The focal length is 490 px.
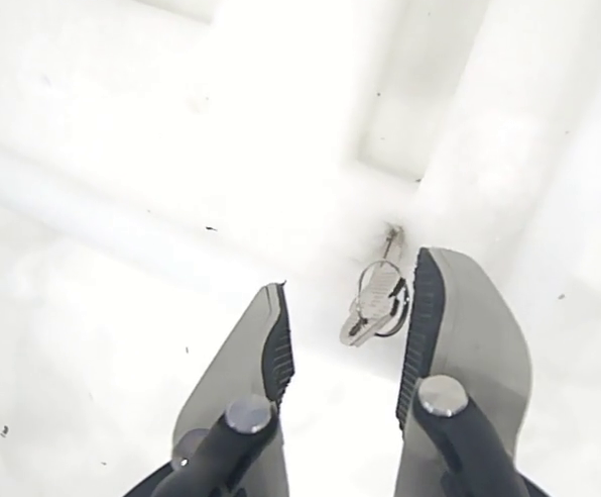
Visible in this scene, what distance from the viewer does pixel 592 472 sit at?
0.168 meters

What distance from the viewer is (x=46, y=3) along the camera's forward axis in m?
0.165

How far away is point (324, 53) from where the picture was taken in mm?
135

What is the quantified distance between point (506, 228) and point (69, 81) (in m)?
0.148

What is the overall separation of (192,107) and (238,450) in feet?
0.361

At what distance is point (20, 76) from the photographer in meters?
0.177

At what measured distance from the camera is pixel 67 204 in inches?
7.22

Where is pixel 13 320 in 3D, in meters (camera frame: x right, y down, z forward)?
(-0.157, 0.040, 0.274)

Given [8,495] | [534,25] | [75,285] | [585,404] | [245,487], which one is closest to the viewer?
[245,487]

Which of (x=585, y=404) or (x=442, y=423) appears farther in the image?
(x=585, y=404)

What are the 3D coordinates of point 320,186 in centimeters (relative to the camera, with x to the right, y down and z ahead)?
(0.5, -1.8, 14.6)

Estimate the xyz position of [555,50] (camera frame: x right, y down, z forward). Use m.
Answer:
(0.061, -0.048, 0.112)

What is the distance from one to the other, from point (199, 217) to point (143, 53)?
0.172 feet

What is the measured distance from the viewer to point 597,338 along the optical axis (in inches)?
6.09

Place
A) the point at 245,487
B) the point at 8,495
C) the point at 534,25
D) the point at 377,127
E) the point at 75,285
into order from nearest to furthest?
the point at 245,487 → the point at 534,25 → the point at 377,127 → the point at 75,285 → the point at 8,495

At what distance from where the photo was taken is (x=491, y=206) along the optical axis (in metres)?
0.130

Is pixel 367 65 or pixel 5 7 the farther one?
pixel 5 7

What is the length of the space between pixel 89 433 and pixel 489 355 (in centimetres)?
26.3

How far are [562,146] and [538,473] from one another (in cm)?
13.5

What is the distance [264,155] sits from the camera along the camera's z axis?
150 millimetres

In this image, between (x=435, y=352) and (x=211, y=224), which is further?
(x=211, y=224)

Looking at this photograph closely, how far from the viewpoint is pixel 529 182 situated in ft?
0.409

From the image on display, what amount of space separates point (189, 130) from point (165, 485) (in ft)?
0.365
